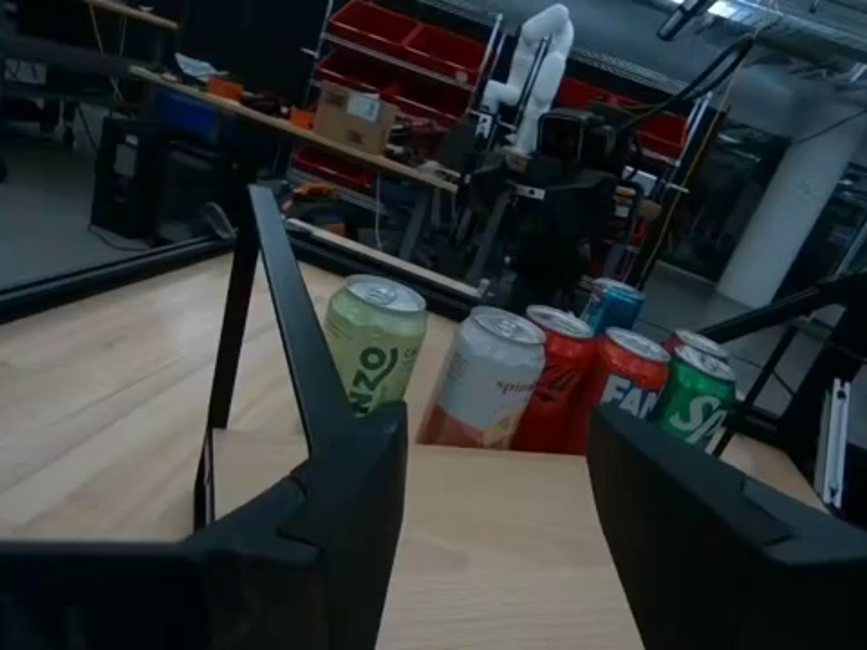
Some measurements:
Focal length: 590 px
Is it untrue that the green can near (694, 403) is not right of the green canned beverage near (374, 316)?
Yes

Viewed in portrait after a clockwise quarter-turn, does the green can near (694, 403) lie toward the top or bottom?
Bottom

